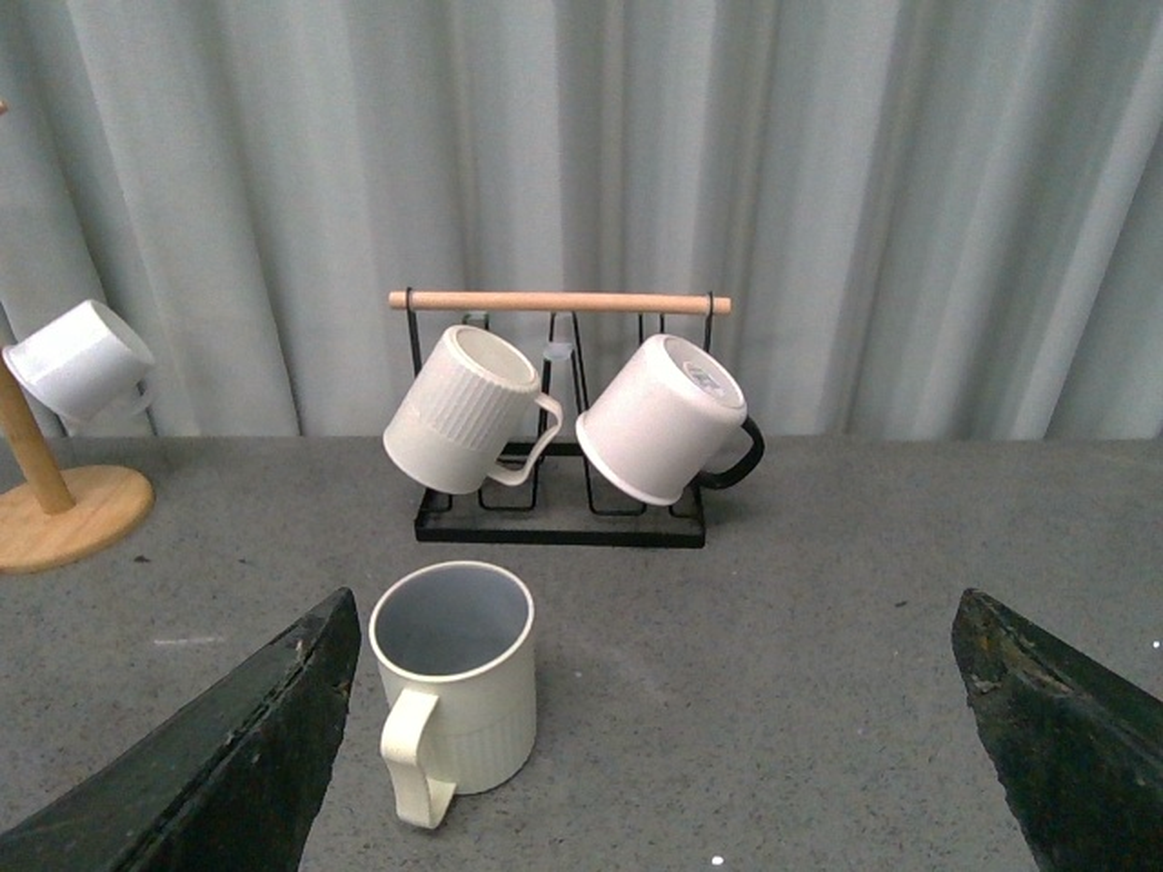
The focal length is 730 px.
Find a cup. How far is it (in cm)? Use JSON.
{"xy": [458, 702], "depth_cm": 33.5}
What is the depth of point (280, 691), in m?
0.077
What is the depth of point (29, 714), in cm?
42.4
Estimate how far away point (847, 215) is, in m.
0.607
